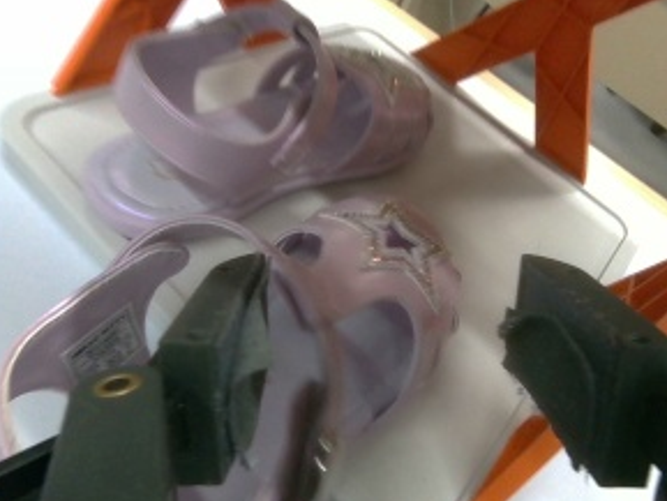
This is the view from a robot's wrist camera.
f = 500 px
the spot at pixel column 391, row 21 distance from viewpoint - 40 cm.
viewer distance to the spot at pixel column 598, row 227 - 30 cm.
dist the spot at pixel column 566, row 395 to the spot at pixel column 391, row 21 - 37 cm.
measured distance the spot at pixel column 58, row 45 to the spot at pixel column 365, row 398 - 23 cm.
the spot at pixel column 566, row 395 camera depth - 8 cm.
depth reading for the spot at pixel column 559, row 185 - 31 cm.
